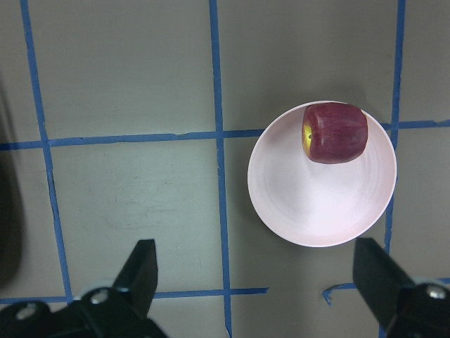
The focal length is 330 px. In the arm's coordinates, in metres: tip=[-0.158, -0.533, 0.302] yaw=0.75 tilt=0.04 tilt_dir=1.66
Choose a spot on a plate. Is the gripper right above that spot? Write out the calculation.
Plate: pixel (316, 211)
Where the gripper would land: (238, 158)
Offset right in the image ≈ 0.110 m
Offset up in the image ≈ -0.078 m
Image right, in the arm's axes = (cos(yaw), sin(yaw)) = (cos(0.75), sin(0.75)) = (0.732, 0.682)
Image up, in the arm's axes = (-sin(yaw), cos(yaw)) = (-0.682, 0.732)
Move = offset right · image right + offset up · image up = 0.110 · (0.732, 0.682) + (-0.078) · (-0.682, 0.732) = (0.134, 0.018) m
New position = tip + move = (-0.158, -0.533) + (0.134, 0.018) = (-0.024, -0.515) m
Length of the move = √(0.134² + 0.018²) = 0.135 m
Lined up (within 0.02 m)? 0.135 ≥ 0.02, so no
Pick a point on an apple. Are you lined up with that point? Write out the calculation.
Apple: pixel (335, 132)
Where the gripper would land: (238, 158)
Offset right in the image ≈ 0.109 m
Offset up in the image ≈ 0.039 m
Image right, in the arm's axes = (cos(yaw), sin(yaw)) = (cos(0.75), sin(0.75)) = (0.732, 0.682)
Image up, in the arm's axes = (-sin(yaw), cos(yaw)) = (-0.682, 0.732)
Move = offset right · image right + offset up · image up = 0.109 · (0.732, 0.682) + 0.039 · (-0.682, 0.732) = (0.053, 0.103) m
New position = tip + move = (-0.158, -0.533) + (0.053, 0.103) = (-0.105, -0.430) m
Length of the move = √(0.053² + 0.103²) = 0.116 m
Lined up (within 0.02 m)? 0.116 ≥ 0.02, so no
